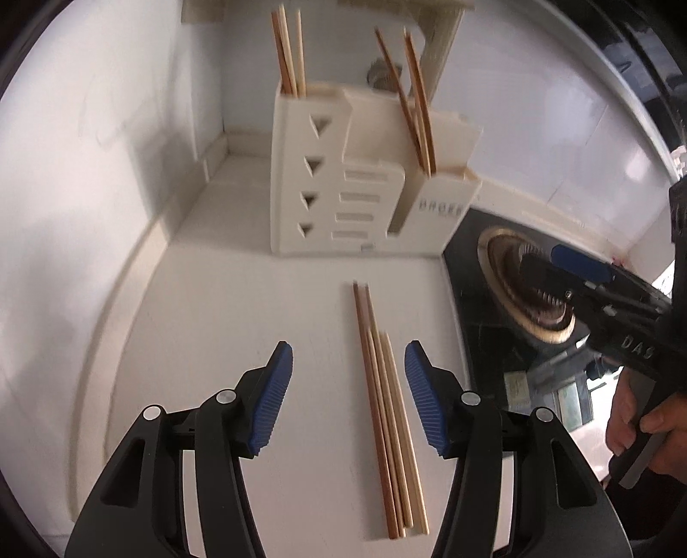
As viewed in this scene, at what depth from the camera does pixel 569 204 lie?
44.4 cm

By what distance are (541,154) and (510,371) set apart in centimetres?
41.9

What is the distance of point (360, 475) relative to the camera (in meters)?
0.166

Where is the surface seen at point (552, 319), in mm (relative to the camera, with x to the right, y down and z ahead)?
(282, 48, 284)

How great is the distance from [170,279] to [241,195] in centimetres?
15.1

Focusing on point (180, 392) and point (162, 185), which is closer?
point (180, 392)

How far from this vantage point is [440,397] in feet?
0.253

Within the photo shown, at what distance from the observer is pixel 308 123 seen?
0.526 ft

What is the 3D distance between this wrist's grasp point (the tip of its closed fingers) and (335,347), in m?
0.100

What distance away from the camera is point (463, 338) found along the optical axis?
25.7 cm

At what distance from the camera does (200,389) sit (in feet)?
0.586

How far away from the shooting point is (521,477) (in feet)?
0.155

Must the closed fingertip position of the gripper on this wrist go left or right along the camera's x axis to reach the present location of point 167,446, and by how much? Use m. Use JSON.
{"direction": "left", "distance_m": 0.054}

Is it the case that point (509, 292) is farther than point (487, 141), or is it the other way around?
point (487, 141)

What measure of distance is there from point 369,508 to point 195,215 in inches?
14.24

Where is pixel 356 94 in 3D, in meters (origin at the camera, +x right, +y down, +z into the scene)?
(0.005, -0.161, 0.180)

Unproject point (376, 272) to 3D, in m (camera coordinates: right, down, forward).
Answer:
(0.029, -0.013, 0.286)

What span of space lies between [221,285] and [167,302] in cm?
6.0

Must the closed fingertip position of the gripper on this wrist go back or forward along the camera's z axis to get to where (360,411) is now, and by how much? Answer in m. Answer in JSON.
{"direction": "forward", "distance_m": 0.068}

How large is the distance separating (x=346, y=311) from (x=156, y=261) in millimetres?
213

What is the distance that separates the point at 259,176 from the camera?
13.78 inches

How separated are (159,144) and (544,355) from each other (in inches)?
20.17

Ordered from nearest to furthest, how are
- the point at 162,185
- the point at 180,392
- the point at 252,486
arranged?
the point at 252,486 → the point at 180,392 → the point at 162,185

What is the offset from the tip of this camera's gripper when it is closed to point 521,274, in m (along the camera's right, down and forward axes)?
(0.102, -0.041, 0.001)

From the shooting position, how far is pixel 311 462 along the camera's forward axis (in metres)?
0.166

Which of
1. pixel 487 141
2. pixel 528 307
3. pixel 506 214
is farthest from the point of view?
pixel 506 214
